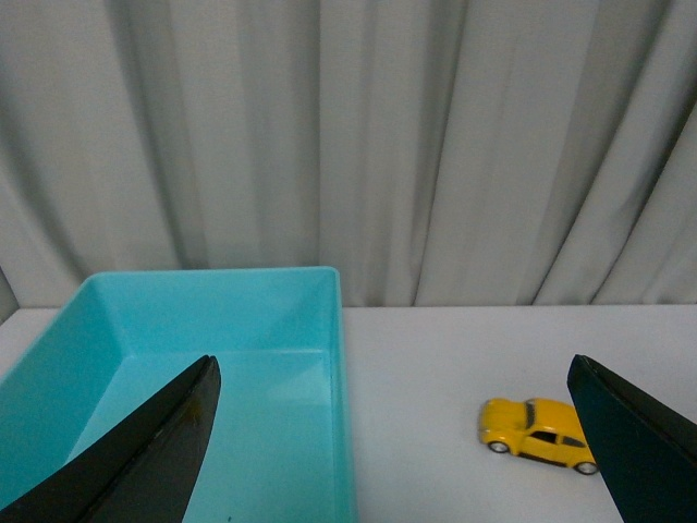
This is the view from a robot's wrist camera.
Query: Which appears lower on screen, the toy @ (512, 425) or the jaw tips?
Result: the toy @ (512, 425)
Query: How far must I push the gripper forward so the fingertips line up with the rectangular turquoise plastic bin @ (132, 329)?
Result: 278 millimetres
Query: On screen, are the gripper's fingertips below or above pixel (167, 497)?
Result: above
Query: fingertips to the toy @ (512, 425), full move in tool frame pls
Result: 130 millimetres right, 228 millimetres down, 172 millimetres forward
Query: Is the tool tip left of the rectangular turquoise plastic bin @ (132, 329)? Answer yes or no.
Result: no
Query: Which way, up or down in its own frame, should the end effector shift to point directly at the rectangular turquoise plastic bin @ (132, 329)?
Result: down
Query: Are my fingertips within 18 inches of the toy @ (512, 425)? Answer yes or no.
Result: yes
